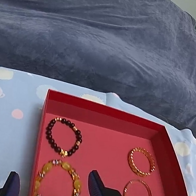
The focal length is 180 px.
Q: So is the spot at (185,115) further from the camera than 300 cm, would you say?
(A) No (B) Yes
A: (A)
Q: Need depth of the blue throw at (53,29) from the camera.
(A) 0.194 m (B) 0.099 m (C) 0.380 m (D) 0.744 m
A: (D)
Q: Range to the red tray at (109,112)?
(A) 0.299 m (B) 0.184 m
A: (A)
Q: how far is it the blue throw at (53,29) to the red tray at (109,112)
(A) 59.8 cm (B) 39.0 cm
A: (A)
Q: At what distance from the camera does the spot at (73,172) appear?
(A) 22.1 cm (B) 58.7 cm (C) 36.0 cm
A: (A)
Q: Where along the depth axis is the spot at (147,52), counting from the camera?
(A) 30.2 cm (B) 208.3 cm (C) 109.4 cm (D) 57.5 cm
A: (C)
